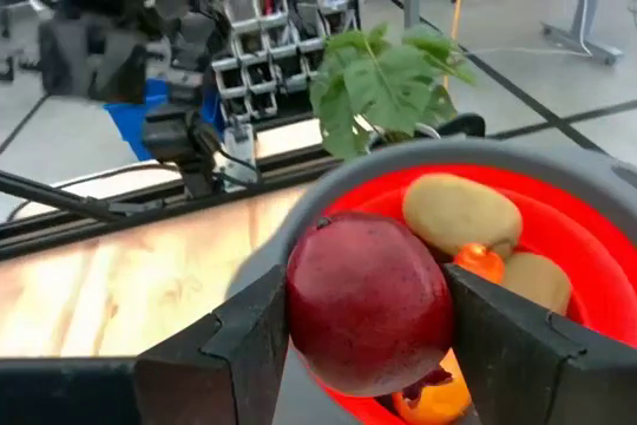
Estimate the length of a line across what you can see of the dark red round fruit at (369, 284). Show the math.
Physical size ~ 4.5 cm
Opposite edges: (369, 215), (369, 396)
Apparent size = 396 - 215 = 181 px
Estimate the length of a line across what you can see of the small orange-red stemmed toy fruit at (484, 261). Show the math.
Physical size ~ 2.5 cm
Opposite edges: (461, 250), (503, 271)
Apparent size = sqrt((503 - 461)**2 + (271 - 250)**2) = 47 px
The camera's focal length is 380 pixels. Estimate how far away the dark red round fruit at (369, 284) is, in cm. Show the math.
Depth = focal length * physical size / apparent size = 380 * 4.5 / 181 = 9.4 cm
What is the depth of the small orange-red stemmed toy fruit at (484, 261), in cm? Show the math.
Depth = focal length * physical size / apparent size = 380 * 2.5 / 47 = 20.2 cm
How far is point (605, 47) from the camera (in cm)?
246.0
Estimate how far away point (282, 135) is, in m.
0.703
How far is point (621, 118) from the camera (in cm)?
201.4
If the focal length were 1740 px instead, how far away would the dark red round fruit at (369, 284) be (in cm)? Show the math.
Depth = focal length * physical size / apparent size = 1740 * 4.5 / 181 = 43.3 cm
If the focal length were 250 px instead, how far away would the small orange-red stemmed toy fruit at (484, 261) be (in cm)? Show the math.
Depth = focal length * physical size / apparent size = 250 * 2.5 / 47 = 13.3 cm
